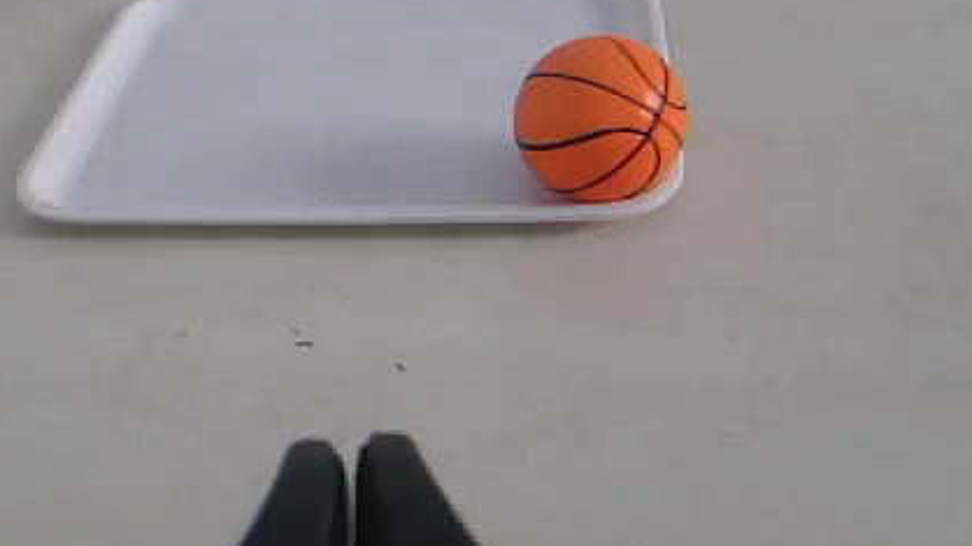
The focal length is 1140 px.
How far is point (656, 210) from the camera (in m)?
0.415
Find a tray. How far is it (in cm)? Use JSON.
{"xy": [308, 101], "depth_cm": 50.3}
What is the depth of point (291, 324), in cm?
39.1
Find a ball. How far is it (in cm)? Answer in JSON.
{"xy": [601, 117], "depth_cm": 38.2}
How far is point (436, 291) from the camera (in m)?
0.396
